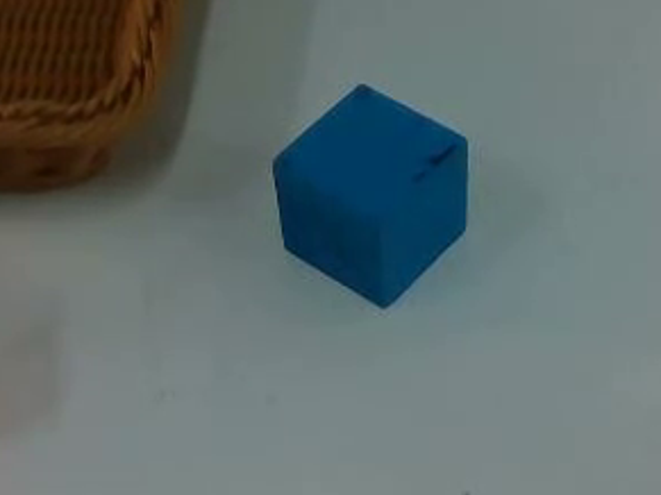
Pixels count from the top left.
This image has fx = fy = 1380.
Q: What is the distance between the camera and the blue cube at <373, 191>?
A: It's 18.4in away.
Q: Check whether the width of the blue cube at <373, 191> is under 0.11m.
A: Yes
